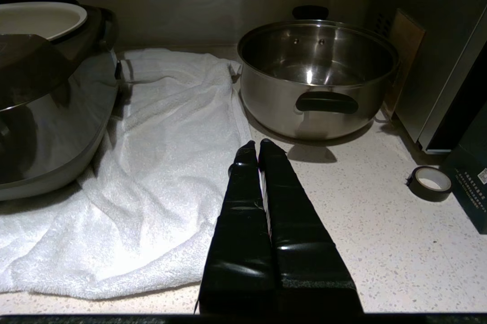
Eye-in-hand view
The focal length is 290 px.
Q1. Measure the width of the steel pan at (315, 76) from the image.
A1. 218 millimeters.

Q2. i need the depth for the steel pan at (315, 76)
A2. 561 millimeters.

